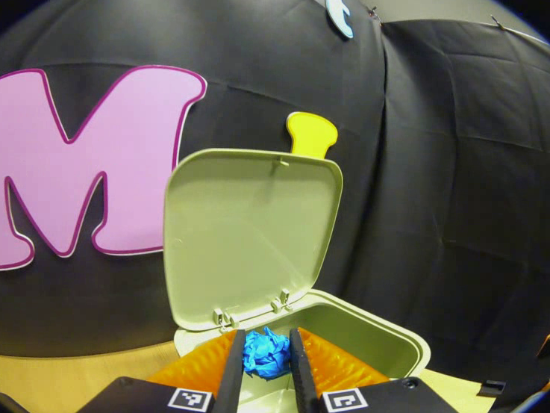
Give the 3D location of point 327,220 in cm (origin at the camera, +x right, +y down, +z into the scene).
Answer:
(6.9, 2.0, 30.3)

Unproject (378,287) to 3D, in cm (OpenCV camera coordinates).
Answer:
(37.9, 32.3, 76.2)

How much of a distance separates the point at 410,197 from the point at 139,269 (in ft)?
2.674

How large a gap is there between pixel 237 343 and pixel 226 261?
0.118m

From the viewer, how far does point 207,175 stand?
0.599ft

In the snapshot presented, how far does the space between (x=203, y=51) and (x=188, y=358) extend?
428 mm

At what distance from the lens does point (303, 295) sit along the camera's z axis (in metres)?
0.309

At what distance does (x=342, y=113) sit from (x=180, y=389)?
2.313ft

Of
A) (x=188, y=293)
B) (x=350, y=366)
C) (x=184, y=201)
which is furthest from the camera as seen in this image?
(x=188, y=293)

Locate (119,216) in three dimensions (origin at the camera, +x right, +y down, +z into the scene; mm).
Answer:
(-216, 12, 281)

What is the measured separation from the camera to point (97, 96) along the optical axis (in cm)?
21.2

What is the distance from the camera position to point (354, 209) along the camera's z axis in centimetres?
77.6

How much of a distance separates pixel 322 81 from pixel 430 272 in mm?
749

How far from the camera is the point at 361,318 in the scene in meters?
0.250

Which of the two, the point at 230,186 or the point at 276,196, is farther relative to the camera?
the point at 276,196

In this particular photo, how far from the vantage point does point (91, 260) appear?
26.9 centimetres

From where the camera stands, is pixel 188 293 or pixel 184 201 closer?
pixel 184 201

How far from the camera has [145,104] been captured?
264 mm

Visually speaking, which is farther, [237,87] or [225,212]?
[237,87]

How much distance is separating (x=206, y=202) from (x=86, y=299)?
0.315 metres

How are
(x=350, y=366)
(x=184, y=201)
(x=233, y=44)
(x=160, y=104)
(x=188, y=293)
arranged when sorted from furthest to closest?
(x=233, y=44) → (x=160, y=104) → (x=188, y=293) → (x=184, y=201) → (x=350, y=366)

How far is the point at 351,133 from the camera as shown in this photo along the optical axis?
661 mm

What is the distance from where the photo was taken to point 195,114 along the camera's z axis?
324 mm
